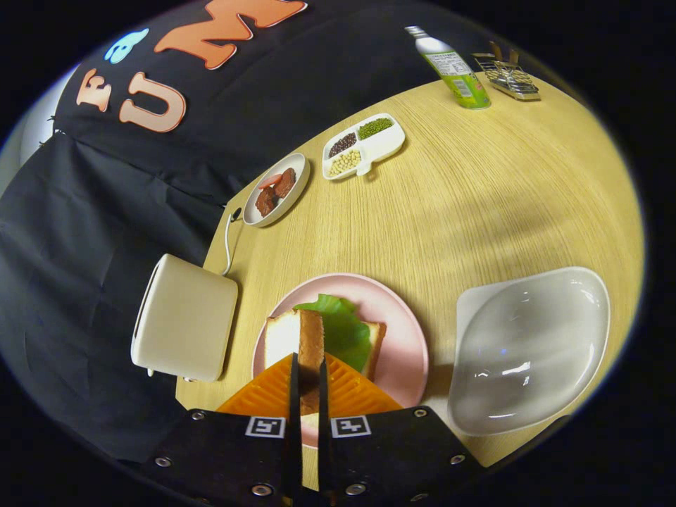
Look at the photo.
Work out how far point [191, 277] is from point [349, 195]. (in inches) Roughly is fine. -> Somewhere around 11 in.
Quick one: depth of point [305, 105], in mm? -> 527 mm.
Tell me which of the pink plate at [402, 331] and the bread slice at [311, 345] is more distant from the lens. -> It's the pink plate.
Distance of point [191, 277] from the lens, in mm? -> It's 307 mm away.
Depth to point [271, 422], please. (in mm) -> 57 mm, roughly.
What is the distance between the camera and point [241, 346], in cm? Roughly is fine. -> Depth: 32 cm.
